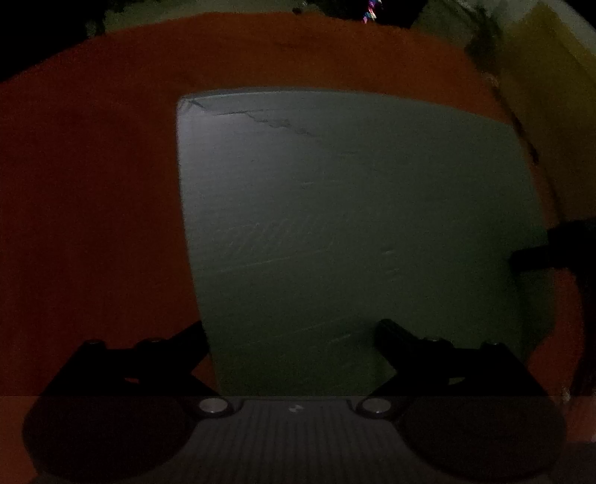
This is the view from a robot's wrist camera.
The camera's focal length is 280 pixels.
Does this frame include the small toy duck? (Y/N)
N
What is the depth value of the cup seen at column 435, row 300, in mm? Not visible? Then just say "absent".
absent
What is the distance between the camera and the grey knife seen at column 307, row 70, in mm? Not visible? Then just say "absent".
absent
